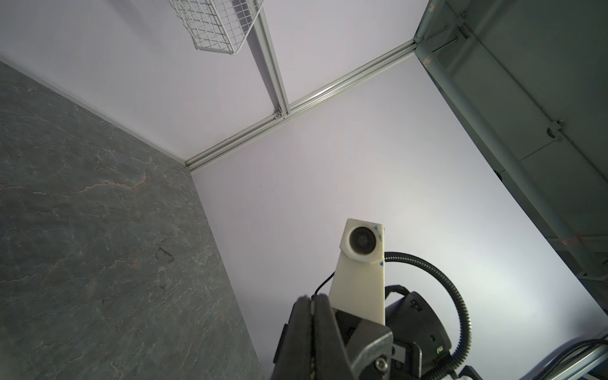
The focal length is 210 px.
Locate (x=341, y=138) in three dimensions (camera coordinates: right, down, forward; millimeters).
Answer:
(124, -168, 783)

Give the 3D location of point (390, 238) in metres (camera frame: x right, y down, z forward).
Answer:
(0.270, 0.157, 0.700)

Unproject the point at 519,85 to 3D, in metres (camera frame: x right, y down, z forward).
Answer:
(2.195, -0.988, 2.212)

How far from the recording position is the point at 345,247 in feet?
0.597

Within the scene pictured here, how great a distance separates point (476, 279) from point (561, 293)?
239mm

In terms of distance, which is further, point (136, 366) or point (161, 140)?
point (161, 140)

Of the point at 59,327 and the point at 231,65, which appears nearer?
the point at 59,327

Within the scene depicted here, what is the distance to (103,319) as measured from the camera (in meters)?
0.277

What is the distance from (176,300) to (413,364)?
421 millimetres

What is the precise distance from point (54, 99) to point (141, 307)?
35.6cm

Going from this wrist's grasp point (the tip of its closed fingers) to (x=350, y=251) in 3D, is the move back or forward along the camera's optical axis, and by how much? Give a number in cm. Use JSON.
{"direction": "forward", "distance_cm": 8.3}

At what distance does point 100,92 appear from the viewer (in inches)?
17.13

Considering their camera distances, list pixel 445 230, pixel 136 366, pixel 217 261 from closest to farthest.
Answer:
pixel 136 366, pixel 217 261, pixel 445 230

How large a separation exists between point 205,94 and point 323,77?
1.287ft

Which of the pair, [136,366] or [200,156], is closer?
[136,366]

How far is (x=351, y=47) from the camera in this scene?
0.690 metres

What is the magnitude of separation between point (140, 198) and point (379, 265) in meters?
0.489

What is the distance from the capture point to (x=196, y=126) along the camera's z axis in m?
0.651

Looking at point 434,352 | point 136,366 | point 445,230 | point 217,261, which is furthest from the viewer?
point 445,230

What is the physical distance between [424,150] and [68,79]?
36.55 inches

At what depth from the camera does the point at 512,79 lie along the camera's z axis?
2.245 metres

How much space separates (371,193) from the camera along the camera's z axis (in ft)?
2.417

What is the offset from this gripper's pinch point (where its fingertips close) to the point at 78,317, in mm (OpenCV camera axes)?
(-271, 93, 159)

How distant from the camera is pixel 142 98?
494 mm

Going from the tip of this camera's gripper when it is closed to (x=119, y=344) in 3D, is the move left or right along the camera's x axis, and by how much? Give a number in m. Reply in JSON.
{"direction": "left", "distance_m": 0.247}

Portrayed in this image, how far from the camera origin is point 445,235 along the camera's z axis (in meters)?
0.693

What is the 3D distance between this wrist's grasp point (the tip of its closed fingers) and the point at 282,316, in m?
0.660
